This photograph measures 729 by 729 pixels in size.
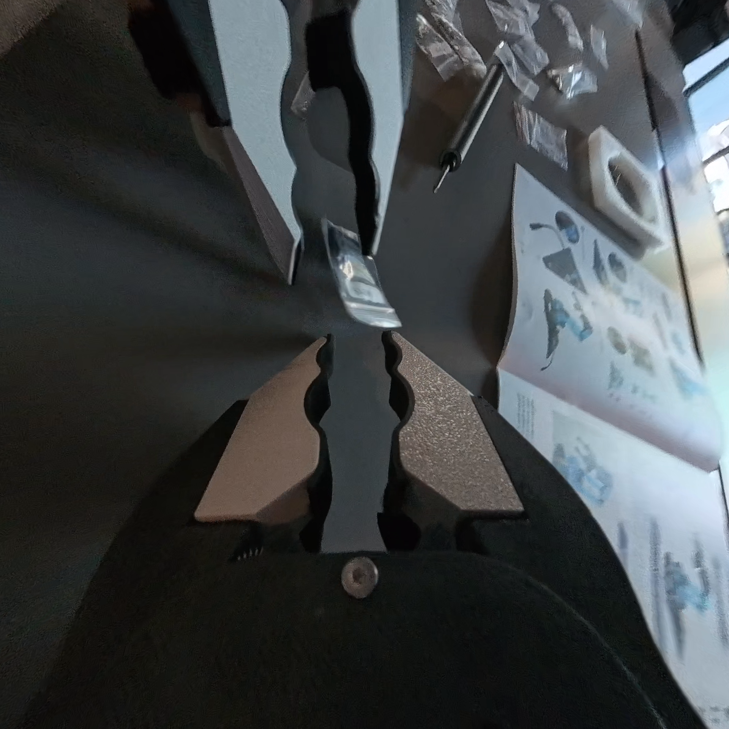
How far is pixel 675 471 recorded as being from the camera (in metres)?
0.269

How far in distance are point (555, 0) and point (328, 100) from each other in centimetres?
51.5

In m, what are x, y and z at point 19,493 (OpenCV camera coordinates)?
(-0.109, 0.041, 0.097)

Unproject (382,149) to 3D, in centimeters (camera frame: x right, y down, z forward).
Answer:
(0.9, -9.9, 14.1)

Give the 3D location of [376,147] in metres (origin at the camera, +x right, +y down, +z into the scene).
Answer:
(0.005, -0.099, 0.139)

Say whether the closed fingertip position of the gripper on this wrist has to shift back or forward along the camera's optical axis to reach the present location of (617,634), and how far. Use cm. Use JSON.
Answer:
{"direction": "back", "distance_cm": 10.6}

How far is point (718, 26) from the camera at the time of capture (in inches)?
85.47

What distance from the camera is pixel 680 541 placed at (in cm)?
24.7

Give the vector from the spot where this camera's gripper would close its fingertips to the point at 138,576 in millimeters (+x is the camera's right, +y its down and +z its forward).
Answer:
(-38, 50, -99)

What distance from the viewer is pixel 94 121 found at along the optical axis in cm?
13.3

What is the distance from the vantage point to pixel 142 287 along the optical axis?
126 mm

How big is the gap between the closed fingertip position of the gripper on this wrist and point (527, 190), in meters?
0.241

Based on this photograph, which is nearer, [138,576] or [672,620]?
[138,576]

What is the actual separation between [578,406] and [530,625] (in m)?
0.232

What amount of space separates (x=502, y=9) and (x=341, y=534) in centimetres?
54.7

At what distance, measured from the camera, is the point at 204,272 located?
138 mm

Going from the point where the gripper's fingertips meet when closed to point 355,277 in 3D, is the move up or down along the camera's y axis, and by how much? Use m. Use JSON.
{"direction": "up", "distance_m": 0.031}

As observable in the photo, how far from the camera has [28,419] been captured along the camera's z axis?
10.2 centimetres

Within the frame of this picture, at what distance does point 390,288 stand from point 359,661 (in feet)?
0.544

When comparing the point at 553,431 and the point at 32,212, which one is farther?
the point at 553,431

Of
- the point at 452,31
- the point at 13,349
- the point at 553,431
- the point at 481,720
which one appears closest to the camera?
the point at 481,720

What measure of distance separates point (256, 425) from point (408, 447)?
4.2 cm

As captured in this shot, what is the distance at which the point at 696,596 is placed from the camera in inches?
9.45

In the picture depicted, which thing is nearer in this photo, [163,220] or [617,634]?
[617,634]

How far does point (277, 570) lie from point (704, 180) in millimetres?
892

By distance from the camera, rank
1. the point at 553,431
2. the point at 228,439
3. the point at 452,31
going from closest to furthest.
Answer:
the point at 228,439, the point at 553,431, the point at 452,31

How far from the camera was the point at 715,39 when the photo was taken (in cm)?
218.2
